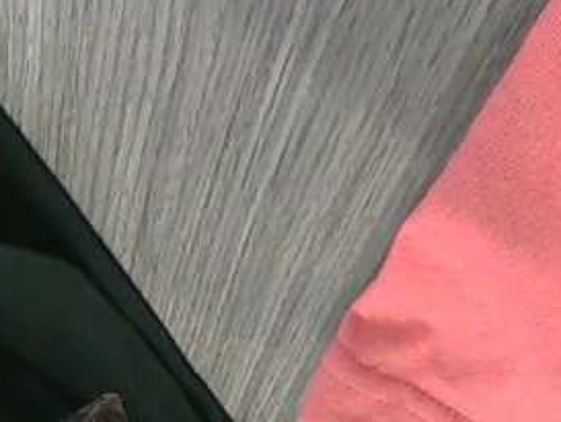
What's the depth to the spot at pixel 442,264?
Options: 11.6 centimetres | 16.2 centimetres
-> 16.2 centimetres
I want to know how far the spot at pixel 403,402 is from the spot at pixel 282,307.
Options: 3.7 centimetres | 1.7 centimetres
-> 3.7 centimetres
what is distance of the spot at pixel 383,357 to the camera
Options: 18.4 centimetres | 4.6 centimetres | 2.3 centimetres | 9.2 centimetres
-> 18.4 centimetres
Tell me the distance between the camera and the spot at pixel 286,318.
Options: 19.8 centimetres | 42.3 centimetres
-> 19.8 centimetres
